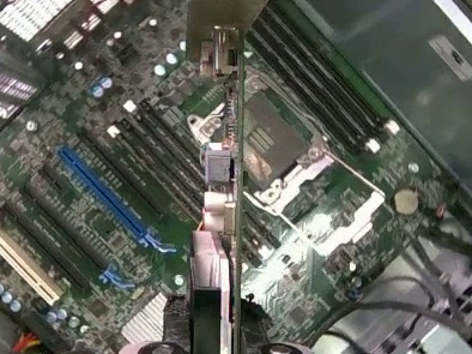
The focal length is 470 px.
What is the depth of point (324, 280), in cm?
37.2
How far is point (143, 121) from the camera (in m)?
0.360
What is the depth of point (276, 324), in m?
0.372
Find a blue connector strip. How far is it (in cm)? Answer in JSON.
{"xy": [66, 155], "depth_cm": 35.6}
